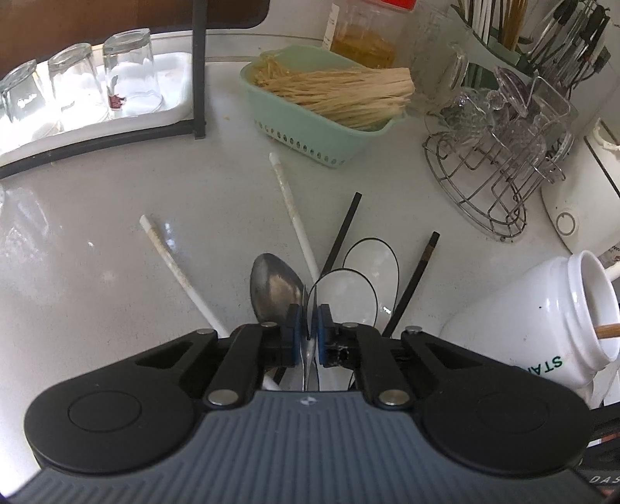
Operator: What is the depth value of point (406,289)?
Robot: I'd say 21.1 cm.
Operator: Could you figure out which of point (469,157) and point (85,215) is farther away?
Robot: The farther one is point (469,157).
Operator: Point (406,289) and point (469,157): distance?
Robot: I'd say 24.2 cm.
